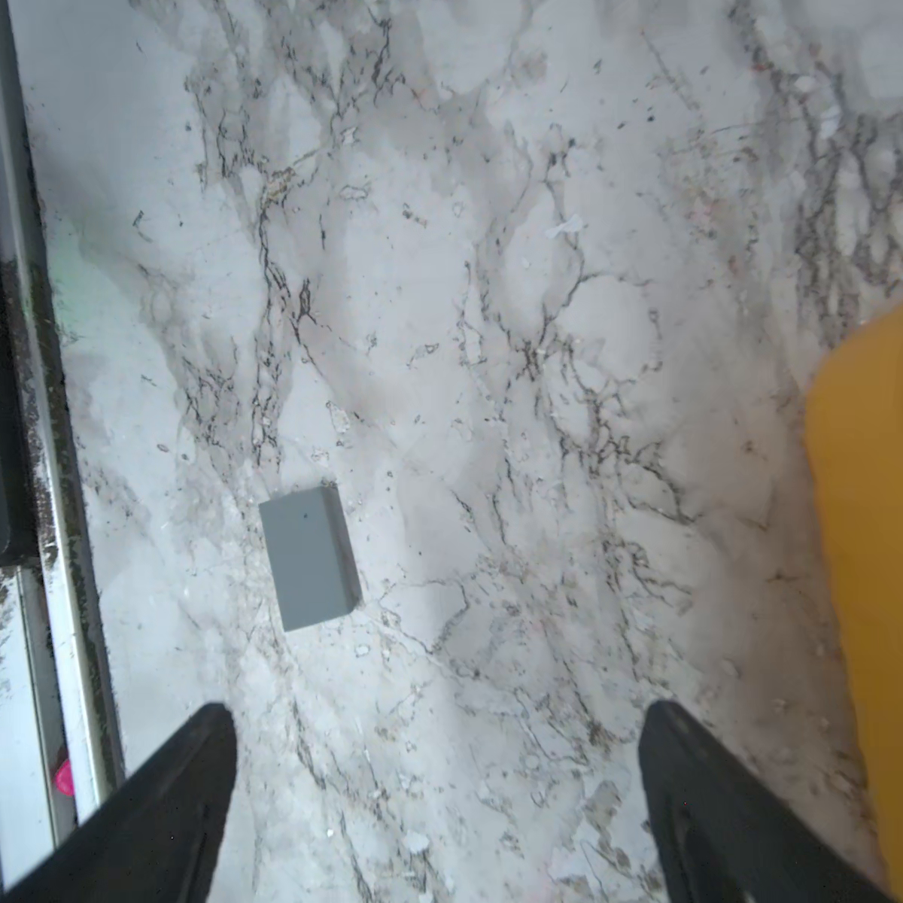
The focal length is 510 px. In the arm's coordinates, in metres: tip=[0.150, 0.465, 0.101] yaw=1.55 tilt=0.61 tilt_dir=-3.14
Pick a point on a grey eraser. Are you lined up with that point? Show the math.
Grey eraser: pixel (303, 521)
Where the gripper would land if lowered straight down: (430, 634)
Gap right in the image: about -0.047 m
Gap up in the image: about 0.038 m
Image right, in the arm's axes = (cos(yaw), sin(yaw)) = (cos(1.55), sin(1.55)) = (0.021, 1.000)
Image up, in the arm's axes = (-sin(yaw), cos(yaw)) = (-1.000, 0.021)
Move = gap right * image right + gap up * image up = -0.047 * (0.021, 1.000) + 0.038 * (-1.000, 0.021) = (-0.039, -0.046) m
Goal = tip + move = (0.150, 0.465) + (-0.039, -0.046) = (0.111, 0.419) m
Length of the move = sqrt((-0.039)^2 + (-0.046)^2) = 0.060 m
Lined up (within 0.02 m)? 0.060 >= 0.02, so no
